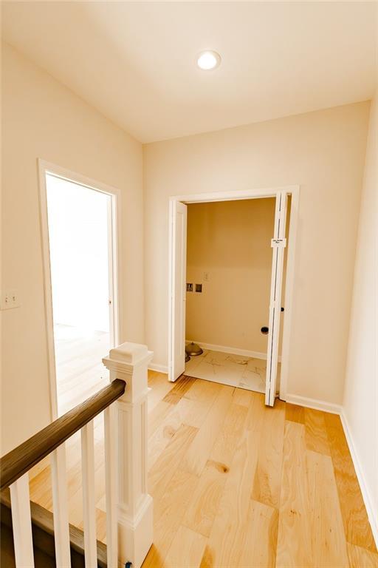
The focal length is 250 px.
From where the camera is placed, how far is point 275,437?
2072mm

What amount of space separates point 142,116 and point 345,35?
64.5 inches

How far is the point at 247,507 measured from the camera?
1.50 m

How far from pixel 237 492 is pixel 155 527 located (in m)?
0.53

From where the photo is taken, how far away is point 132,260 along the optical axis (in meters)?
2.93

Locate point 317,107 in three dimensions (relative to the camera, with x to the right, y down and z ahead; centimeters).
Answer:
(113, -155, 221)

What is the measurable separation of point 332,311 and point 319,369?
587 mm

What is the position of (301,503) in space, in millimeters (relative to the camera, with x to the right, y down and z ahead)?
(688, 1338, 1529)

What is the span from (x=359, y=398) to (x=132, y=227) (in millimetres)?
2653

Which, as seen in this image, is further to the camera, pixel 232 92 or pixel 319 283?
pixel 319 283

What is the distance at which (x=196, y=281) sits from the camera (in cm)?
401

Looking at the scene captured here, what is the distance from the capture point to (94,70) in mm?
1790

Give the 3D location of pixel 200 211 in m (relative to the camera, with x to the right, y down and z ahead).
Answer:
(0.18, -1.10, 3.83)

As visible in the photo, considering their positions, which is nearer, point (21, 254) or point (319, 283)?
point (21, 254)

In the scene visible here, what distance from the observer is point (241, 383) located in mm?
2918

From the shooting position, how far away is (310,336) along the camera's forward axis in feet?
8.07

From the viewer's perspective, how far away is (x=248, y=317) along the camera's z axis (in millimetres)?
3697

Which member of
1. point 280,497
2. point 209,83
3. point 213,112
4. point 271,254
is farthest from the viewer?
point 271,254

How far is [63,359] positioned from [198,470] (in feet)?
8.59

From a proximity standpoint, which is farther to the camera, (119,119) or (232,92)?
(119,119)

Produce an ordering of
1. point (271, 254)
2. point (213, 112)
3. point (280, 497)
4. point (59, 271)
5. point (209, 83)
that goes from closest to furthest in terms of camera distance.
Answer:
point (280, 497)
point (209, 83)
point (213, 112)
point (271, 254)
point (59, 271)

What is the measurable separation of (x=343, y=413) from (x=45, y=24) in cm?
360

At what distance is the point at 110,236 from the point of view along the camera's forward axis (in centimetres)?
262
